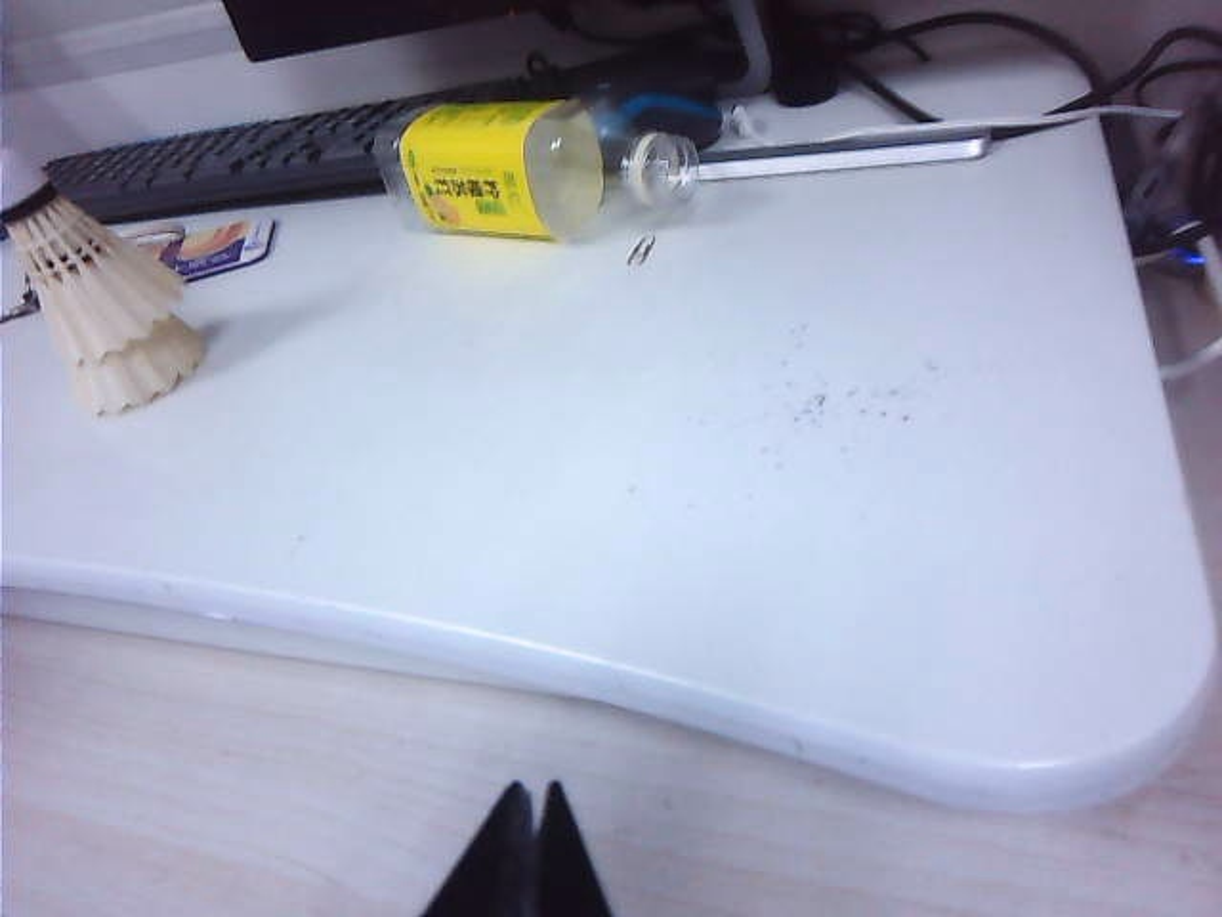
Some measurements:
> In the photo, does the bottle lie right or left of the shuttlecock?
right
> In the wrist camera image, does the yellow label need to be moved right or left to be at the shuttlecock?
left
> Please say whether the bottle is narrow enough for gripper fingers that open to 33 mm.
No.
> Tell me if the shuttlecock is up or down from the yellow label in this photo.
down
